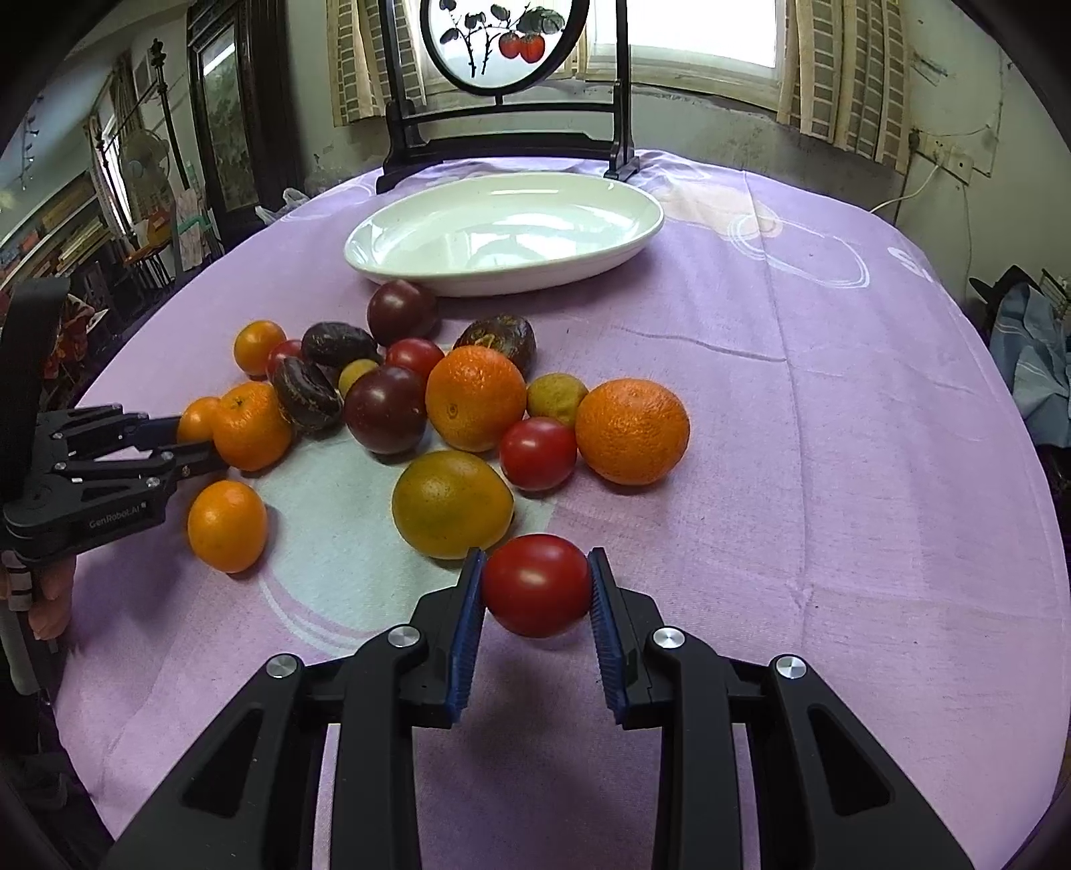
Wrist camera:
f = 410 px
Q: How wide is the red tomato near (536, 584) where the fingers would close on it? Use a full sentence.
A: A gripper closing on the red tomato near (536, 584) needs an opening of about 2.8 centimeters.
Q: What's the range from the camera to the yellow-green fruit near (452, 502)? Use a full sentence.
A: The photo places the yellow-green fruit near (452, 502) at a depth of 12.7 centimeters.
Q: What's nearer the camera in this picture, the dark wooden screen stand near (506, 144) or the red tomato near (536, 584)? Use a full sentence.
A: Checking the dark wooden screen stand near (506, 144) against the red tomato near (536, 584), the one with less depth is the red tomato.
